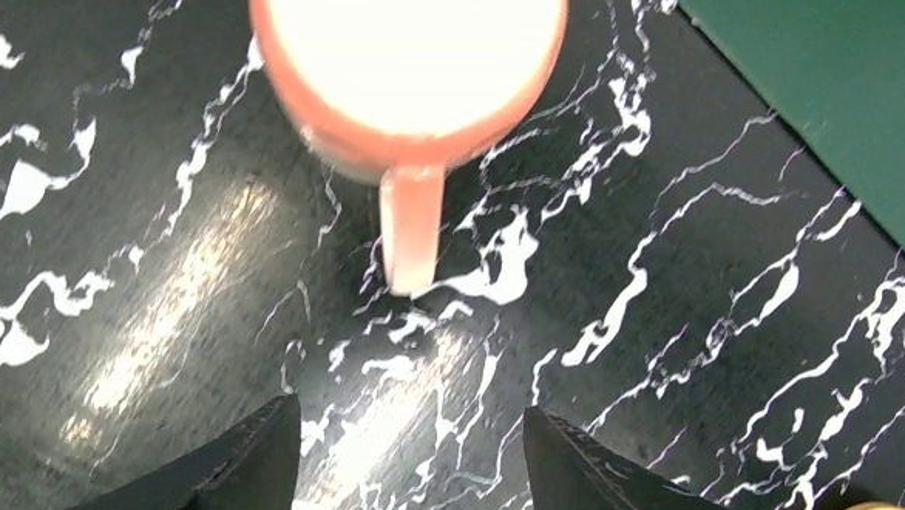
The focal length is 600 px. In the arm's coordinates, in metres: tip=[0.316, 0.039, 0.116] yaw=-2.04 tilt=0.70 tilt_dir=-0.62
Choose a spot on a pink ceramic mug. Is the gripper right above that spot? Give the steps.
Pink ceramic mug: at (406, 54)
Going straight down, the gripper lands at: (386, 339)
Offset right in the image: about -0.002 m
Offset up in the image: about 0.089 m
Image right, in the arm's axes = (cos(yaw), sin(yaw)) = (cos(-2.04), sin(-2.04)) = (-0.452, -0.892)
Image up, in the arm's axes = (-sin(yaw), cos(yaw)) = (0.892, -0.452)
Move = offset right * image right + offset up * image up = -0.002 * (-0.452, -0.892) + 0.089 * (0.892, -0.452) = (0.080, -0.038) m
Target = tip + move = (0.316, 0.039) + (0.080, -0.038) = (0.396, 0.001) m
Distance to move = sqrt(0.080^2 + (-0.038)^2) = 0.089 m
Lined up (within 0.02 m)? 0.089 >= 0.02, so no
